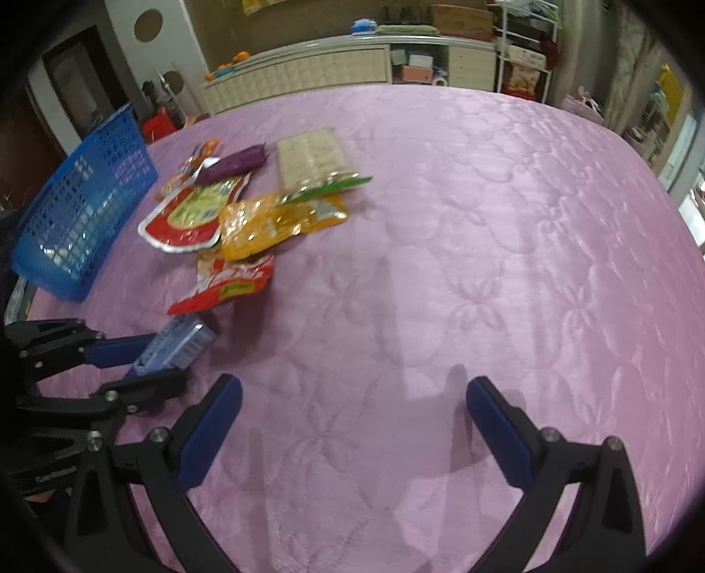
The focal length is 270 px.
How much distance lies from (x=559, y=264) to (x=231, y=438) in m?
0.225

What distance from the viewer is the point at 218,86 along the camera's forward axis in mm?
1086

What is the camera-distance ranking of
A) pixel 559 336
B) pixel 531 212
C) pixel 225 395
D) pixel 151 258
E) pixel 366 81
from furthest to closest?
pixel 366 81
pixel 151 258
pixel 531 212
pixel 559 336
pixel 225 395

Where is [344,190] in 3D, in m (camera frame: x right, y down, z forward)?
(-0.006, -0.083, 0.193)

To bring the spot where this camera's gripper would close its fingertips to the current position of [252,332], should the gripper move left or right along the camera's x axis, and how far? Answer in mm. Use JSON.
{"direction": "left", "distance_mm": 58}

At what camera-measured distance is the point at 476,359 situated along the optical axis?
0.400 ft

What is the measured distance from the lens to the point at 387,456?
4.19 inches

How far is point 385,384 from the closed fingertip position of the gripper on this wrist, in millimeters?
16

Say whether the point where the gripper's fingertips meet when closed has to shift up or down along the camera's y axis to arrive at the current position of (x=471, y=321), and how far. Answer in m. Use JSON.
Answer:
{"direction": "up", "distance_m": 0.025}

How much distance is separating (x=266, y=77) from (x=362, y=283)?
1636 mm

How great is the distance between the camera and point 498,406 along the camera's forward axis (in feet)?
0.267

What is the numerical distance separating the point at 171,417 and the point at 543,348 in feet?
0.715

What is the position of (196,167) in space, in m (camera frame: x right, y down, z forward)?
(-0.178, -0.151, 0.243)

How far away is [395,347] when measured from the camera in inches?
5.17

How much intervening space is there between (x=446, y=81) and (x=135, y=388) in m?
1.696

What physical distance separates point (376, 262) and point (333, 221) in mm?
46

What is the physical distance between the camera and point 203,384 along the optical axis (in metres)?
0.133

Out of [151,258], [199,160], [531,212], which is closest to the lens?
[531,212]

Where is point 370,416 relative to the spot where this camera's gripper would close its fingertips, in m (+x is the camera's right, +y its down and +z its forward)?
(0.007, 0.018, -0.013)

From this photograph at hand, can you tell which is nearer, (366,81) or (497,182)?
(497,182)

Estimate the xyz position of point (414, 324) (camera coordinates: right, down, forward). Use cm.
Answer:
(3.2, 1.3, 13.6)

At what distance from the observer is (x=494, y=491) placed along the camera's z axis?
0.089 meters

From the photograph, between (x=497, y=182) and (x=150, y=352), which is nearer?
(x=150, y=352)

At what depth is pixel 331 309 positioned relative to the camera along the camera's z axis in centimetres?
14.6

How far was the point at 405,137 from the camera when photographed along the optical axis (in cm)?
22.6

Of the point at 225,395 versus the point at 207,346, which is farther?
the point at 207,346

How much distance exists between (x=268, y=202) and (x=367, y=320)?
0.123 metres
